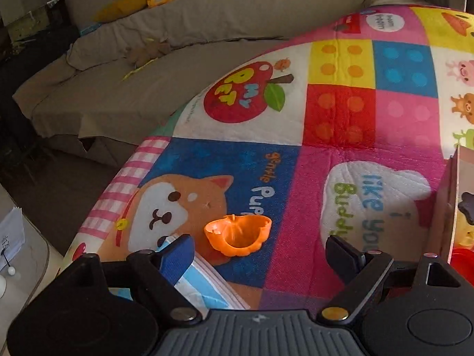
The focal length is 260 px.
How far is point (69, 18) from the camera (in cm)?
152.6
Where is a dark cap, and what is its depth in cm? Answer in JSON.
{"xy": [473, 219], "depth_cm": 16.3}
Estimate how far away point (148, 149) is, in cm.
37.0
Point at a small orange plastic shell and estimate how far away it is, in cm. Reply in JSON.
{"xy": [238, 235], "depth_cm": 22.6}
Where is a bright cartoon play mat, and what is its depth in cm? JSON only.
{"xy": [339, 123], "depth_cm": 32.6}
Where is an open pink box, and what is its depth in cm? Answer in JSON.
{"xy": [453, 206], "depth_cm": 15.4}
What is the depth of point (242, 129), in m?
0.358
